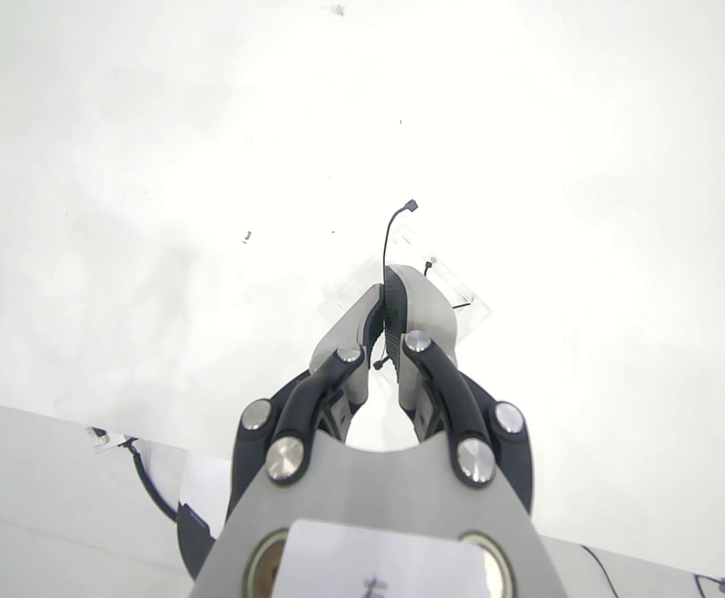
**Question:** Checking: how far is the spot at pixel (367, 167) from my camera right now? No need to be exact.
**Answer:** 22 cm

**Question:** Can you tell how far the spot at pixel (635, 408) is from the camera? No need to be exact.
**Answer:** 23 cm

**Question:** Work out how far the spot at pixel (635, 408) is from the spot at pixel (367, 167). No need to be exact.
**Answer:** 32 cm

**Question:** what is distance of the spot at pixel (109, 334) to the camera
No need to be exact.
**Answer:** 24 cm

